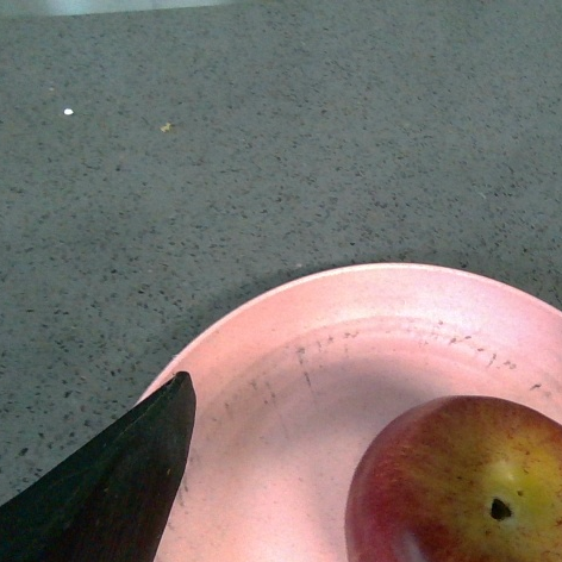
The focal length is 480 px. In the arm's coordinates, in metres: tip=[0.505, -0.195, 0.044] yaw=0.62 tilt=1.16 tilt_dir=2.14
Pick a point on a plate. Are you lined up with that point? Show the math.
Plate: at (307, 369)
Going straight down, the gripper lands at: (326, 499)
Error right in the image: about -0.010 m
Error up in the image: about 0.050 m
Image right, in the arm's axes = (cos(yaw), sin(yaw)) = (cos(0.62), sin(0.62)) = (0.814, 0.581)
Image up, in the arm's axes = (-sin(yaw), cos(yaw)) = (-0.581, 0.814)
Move = error right * image right + error up * image up = -0.010 * (0.814, 0.581) + 0.050 * (-0.581, 0.814) = (-0.037, 0.035) m
Target = tip + move = (0.505, -0.195) + (-0.037, 0.035) = (0.468, -0.160) m
Length of the move = sqrt((-0.037)^2 + 0.035^2) = 0.051 m
Lined up (within 0.02 m)? 0.051 >= 0.02, so no
